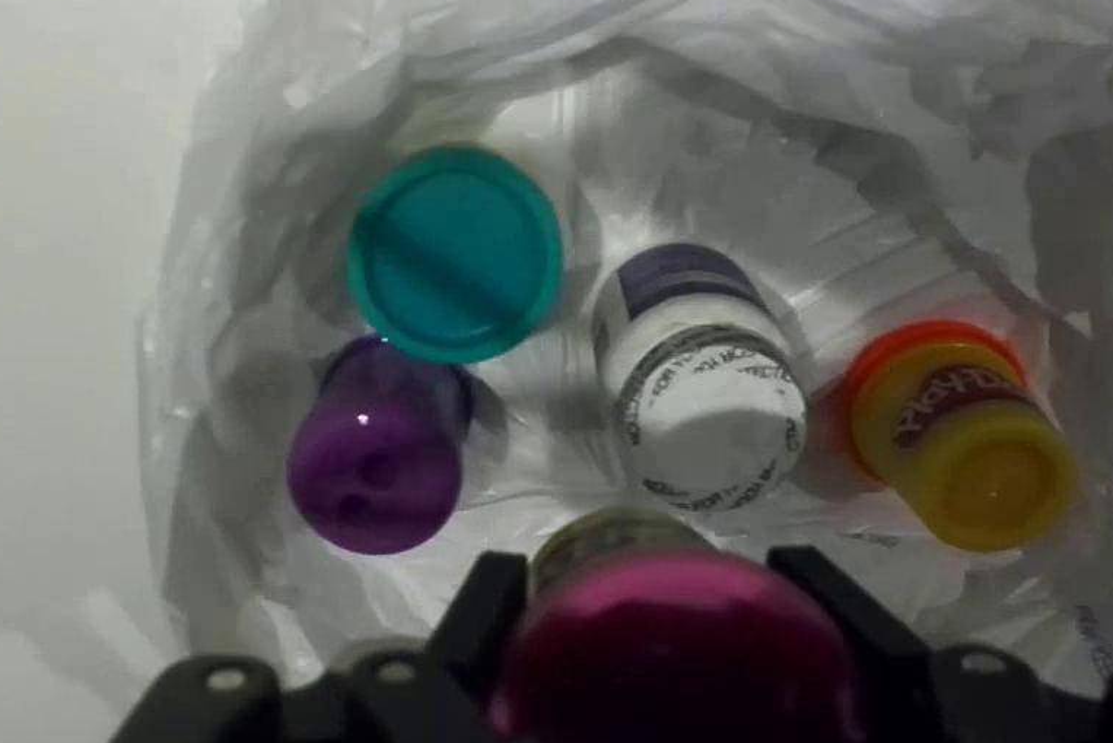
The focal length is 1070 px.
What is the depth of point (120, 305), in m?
0.321
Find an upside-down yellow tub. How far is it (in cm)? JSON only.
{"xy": [966, 435], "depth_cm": 26.1}
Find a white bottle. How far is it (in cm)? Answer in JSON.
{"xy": [702, 391], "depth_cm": 22.9}
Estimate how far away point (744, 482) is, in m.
0.237
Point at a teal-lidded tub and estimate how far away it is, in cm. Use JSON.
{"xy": [460, 250], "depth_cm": 25.1}
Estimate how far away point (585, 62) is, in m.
0.272
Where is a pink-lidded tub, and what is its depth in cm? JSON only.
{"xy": [680, 695], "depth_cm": 13.8}
